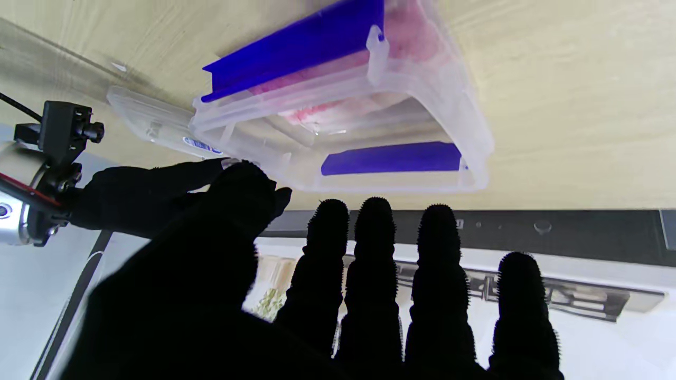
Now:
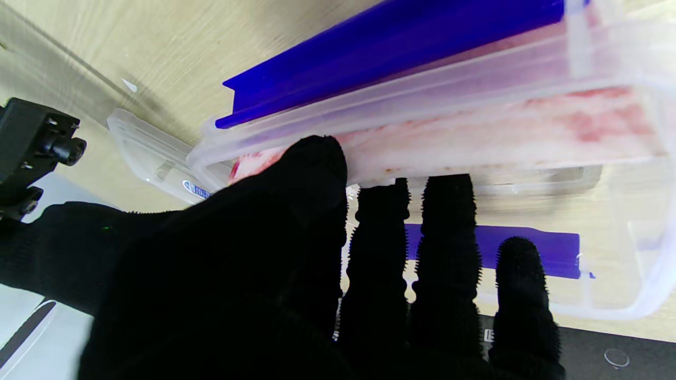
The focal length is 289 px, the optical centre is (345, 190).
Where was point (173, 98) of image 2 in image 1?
[158, 74]
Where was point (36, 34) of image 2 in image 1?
[27, 36]
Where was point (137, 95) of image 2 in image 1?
[126, 74]
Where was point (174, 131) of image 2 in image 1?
[164, 98]
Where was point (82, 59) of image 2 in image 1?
[73, 51]
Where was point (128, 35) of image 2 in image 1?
[109, 31]
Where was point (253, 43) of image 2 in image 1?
[211, 30]
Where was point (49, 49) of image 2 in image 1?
[41, 46]
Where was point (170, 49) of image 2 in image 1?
[147, 39]
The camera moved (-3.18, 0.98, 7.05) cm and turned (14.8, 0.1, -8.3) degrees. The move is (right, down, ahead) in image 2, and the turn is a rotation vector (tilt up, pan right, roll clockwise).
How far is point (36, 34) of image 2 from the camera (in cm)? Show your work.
Same point in image 1: (27, 36)
Lens distortion: too large to triangulate
Depth ~ 21.7 cm
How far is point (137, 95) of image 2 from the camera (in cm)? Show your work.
Same point in image 1: (126, 74)
Lens distortion: small
With the camera's turn undone = (126, 74) rotated by (-14.8, -0.1, 8.3) degrees = (155, 126)
Disparity in y = 126 - 95 = 31 px
Pixels from centre = 126 - 190 = -64 px
Depth = (focal length * move down - pixels from centre * move ahead) / disparity = (289 * 0.98 - (-64) * 7.05) / 31 = (283.22 - (-451.2)) / 31 = 734.42 / 31 = 23.7 cm
